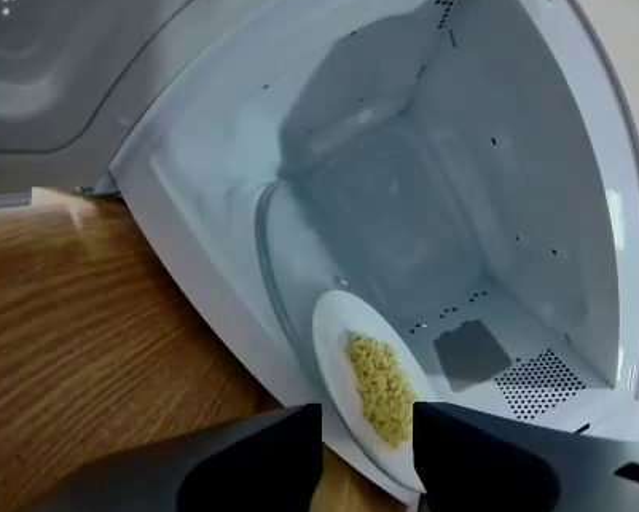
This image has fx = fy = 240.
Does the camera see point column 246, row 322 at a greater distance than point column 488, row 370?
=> No.
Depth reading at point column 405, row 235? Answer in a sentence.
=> Measured from the camera, point column 405, row 235 is 12.6 inches away.
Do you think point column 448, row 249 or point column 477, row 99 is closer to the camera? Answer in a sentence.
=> Between point column 448, row 249 and point column 477, row 99, the lens is nearest to point column 477, row 99.
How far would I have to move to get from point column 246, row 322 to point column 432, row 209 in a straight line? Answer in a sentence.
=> Between point column 246, row 322 and point column 432, row 209, the distance is 11.1 inches.
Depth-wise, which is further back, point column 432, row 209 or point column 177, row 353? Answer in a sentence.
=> Of point column 432, row 209 and point column 177, row 353, the more distant from the viewpoint is point column 432, row 209.
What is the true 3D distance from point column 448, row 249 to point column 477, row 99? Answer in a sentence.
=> The straight-line distance between point column 448, row 249 and point column 477, row 99 is 8.3 inches.
